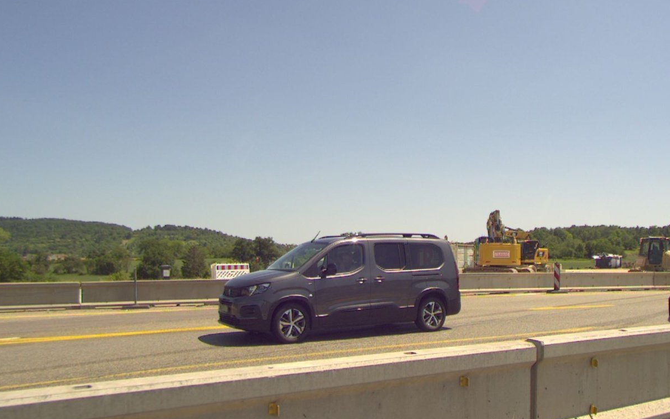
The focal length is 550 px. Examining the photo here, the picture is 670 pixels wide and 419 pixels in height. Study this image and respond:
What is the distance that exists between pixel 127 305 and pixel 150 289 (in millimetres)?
1402

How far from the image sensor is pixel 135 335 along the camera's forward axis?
373 inches

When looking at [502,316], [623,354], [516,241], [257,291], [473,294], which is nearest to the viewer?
[623,354]

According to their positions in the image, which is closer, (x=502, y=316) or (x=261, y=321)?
(x=261, y=321)

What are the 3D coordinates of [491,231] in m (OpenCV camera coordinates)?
(11.97, 1.62, 41.32)

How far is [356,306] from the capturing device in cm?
973

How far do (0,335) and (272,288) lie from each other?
4.71 m

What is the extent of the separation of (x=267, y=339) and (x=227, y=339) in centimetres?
70

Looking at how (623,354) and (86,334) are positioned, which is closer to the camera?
(623,354)

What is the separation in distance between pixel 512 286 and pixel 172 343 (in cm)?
1652

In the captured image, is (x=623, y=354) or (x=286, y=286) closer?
(x=623, y=354)

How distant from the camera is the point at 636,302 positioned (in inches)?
617

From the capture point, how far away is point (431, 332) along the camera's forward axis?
32.0 ft

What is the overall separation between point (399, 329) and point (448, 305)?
4.07 feet

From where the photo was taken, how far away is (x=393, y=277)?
1017cm

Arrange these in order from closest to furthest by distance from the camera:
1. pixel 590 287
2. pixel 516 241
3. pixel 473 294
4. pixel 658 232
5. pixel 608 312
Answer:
pixel 608 312, pixel 473 294, pixel 590 287, pixel 658 232, pixel 516 241

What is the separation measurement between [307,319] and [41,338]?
4.39 meters

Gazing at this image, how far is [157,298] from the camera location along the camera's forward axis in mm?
17344

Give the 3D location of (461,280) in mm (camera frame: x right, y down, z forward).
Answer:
(2566, 1371, 10939)

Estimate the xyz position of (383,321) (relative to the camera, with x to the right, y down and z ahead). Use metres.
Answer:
(1.02, 2.26, 11.30)

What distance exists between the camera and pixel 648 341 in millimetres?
4539

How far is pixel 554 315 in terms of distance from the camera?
12.3m

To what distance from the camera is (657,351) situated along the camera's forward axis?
465cm
